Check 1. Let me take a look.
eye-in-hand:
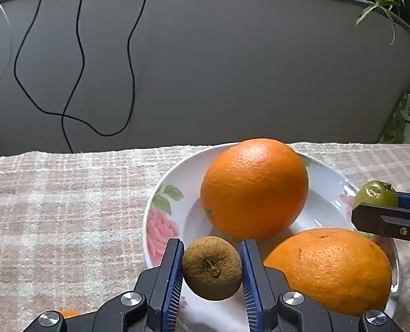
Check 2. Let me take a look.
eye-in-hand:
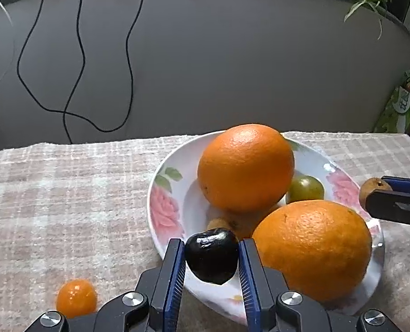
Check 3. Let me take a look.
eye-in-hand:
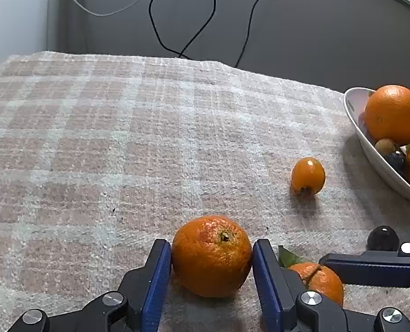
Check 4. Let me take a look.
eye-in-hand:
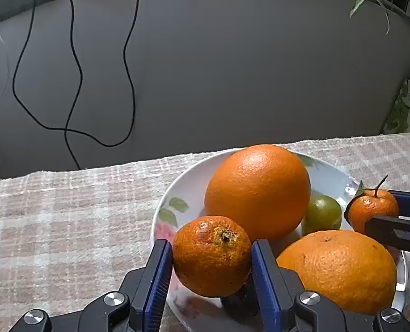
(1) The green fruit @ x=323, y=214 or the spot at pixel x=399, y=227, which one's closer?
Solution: spot at pixel x=399, y=227
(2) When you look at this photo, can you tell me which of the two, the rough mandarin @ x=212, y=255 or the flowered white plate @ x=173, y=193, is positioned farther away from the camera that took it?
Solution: flowered white plate
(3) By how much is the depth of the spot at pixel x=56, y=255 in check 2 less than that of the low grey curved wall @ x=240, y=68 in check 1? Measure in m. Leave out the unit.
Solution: 0.363
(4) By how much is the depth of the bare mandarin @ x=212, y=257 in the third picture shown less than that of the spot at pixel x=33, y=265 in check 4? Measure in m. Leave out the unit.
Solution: 0.053
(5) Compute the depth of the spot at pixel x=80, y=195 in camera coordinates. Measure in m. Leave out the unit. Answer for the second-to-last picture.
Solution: 0.147
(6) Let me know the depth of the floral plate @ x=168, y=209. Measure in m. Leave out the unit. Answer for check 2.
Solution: 0.179
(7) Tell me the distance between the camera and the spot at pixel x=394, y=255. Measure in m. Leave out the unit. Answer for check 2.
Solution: 0.200
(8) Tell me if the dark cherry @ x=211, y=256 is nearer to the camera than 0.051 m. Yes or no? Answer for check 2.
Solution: No.
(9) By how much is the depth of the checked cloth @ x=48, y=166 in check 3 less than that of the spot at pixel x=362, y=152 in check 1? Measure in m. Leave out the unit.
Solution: 0.169
